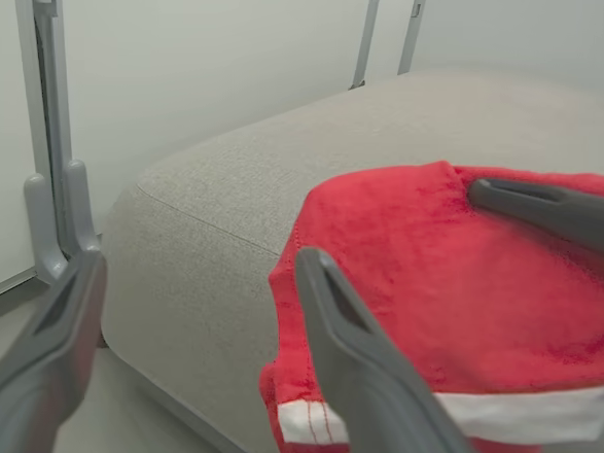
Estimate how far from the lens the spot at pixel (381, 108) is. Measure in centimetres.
77.7 centimetres or so.

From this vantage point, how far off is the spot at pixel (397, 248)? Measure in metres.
I'd say 0.189 metres.

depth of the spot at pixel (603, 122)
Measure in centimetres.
I'd estimate 87.8 centimetres.

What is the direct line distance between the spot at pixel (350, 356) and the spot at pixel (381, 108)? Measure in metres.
0.733 metres

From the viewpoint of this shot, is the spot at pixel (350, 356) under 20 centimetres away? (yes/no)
yes

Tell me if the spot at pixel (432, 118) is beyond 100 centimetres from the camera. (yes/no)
no

